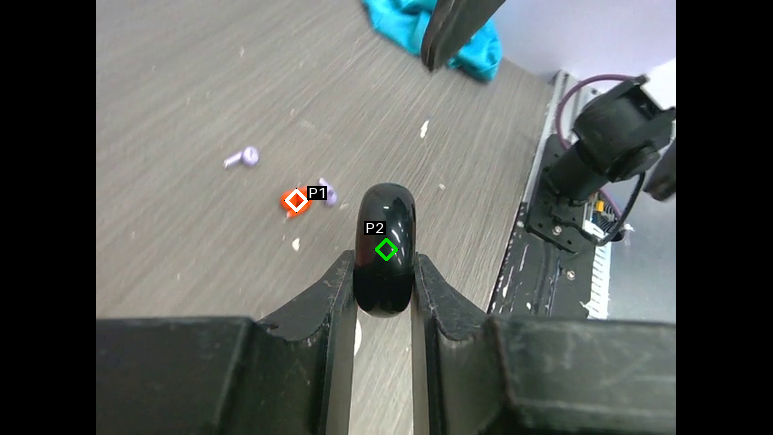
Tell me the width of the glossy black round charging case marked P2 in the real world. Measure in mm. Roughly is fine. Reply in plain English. It measures about 20 mm.
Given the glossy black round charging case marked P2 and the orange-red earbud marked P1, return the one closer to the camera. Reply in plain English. Should be the glossy black round charging case.
